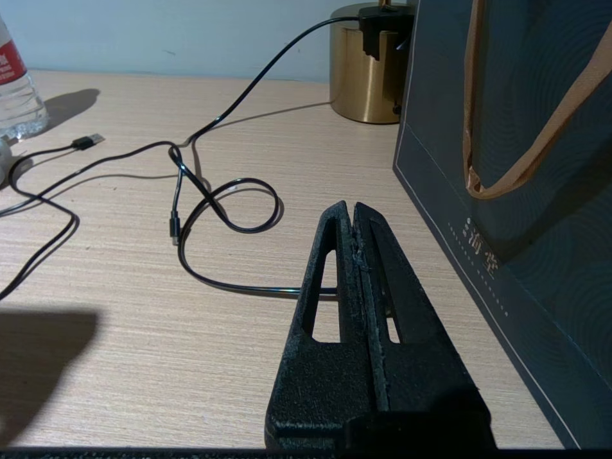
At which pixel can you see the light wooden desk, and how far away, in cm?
[97, 357], 25.9 cm

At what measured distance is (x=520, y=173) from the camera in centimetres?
17.8

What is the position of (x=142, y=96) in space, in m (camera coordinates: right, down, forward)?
(-0.208, -0.170, 0.534)

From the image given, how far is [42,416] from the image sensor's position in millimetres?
232

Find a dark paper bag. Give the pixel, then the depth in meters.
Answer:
[578,191], 0.173 meters

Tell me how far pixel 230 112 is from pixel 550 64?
377 mm

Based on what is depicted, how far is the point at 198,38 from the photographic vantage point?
0.550m

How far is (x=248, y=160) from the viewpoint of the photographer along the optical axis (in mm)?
420

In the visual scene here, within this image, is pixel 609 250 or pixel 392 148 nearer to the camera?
pixel 609 250

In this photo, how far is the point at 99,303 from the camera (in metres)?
0.291

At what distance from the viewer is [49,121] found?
1.594ft

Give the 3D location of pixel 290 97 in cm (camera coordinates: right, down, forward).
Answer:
(-1.9, -16.5, 52.1)

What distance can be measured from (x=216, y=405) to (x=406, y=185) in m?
0.236

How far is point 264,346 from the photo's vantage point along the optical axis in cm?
26.0

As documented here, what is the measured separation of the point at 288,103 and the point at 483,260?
13.24 inches

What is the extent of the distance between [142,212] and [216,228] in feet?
0.236

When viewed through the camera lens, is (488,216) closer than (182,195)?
Yes

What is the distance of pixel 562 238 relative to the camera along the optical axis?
0.187 meters

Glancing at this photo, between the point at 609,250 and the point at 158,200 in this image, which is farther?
the point at 158,200
